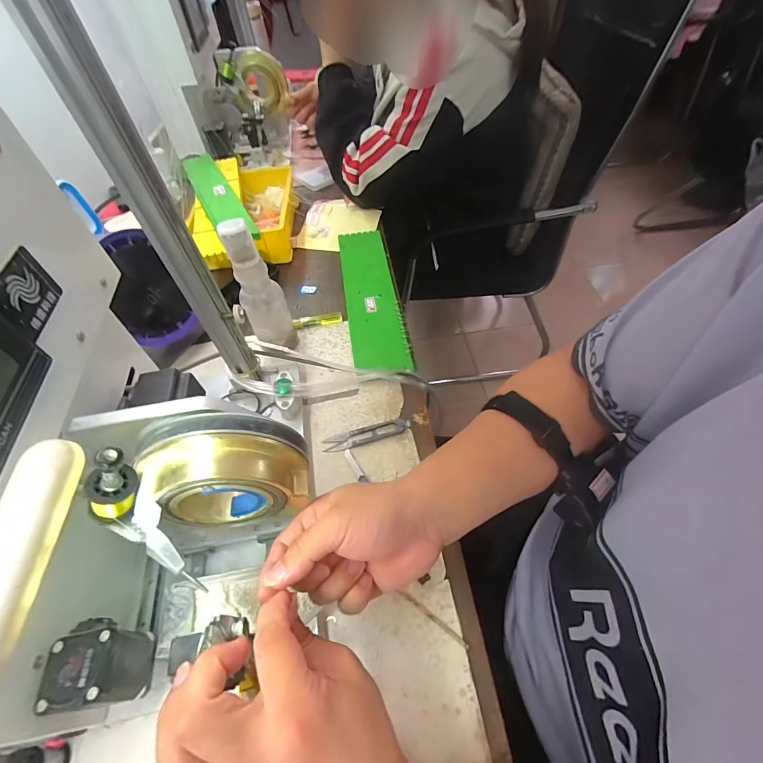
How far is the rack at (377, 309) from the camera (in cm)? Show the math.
Edge pixels: (360, 232), (386, 370)
Actual size ≈ 22.8 cm
Size in pixels = √((386 - 360)² + (370 - 232)²) = 140 px
Focal length ≈ 370 px
Distance = focal length × actual size / size in pixels = 370 × 22.8 / 140 = 60.3 cm
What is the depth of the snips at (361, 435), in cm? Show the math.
Edge pixels: (323, 448), (409, 422)
Actual size ≈ 11.0 cm
Size in pixels = √((409 - 323)² + (448 - 422)²) = 90 px
Distance = focal length × actual size / size in pixels = 370 × 11.0 / 90 = 45.2 cm
